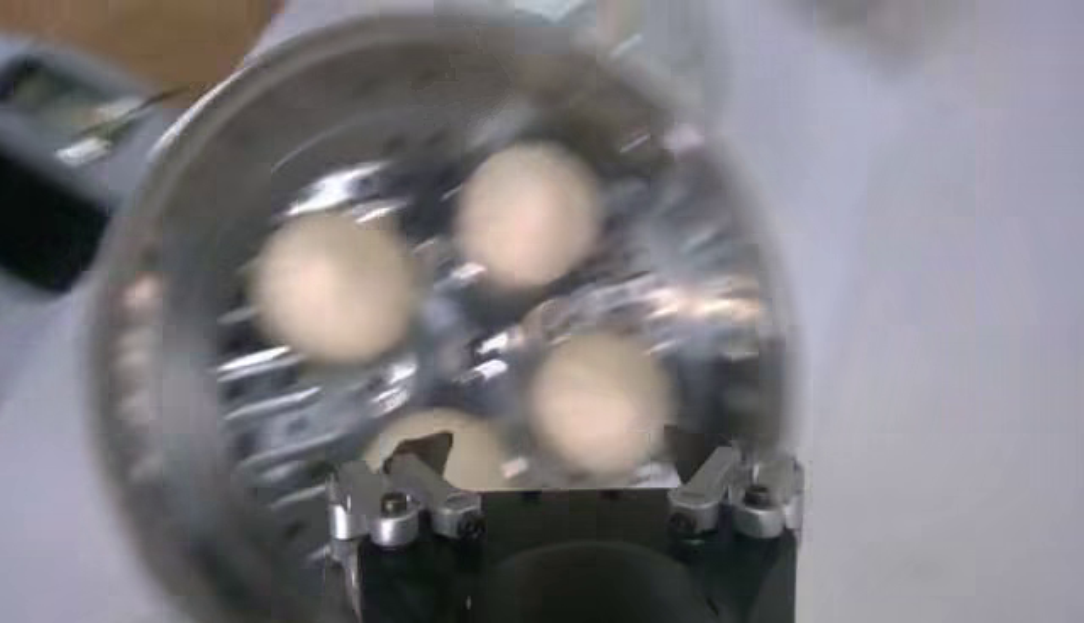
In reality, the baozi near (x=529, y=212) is eight centimetres wide.
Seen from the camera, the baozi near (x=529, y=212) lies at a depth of twenty-nine centimetres.
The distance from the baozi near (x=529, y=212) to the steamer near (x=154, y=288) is seventeen centimetres.
